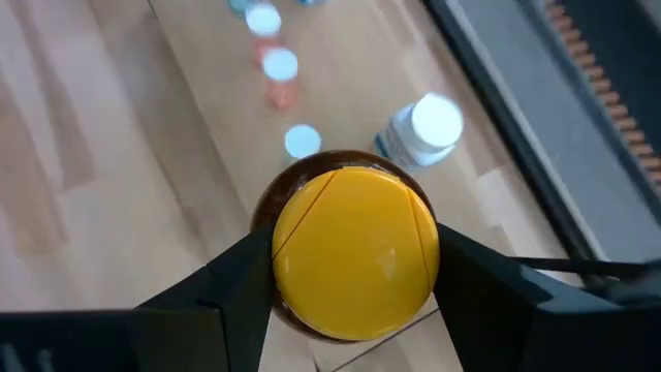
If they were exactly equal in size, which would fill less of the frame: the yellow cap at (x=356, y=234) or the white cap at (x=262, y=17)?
the white cap
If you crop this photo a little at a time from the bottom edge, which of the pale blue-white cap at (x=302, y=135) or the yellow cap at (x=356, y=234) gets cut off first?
the yellow cap
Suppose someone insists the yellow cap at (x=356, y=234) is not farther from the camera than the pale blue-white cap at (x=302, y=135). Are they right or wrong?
right
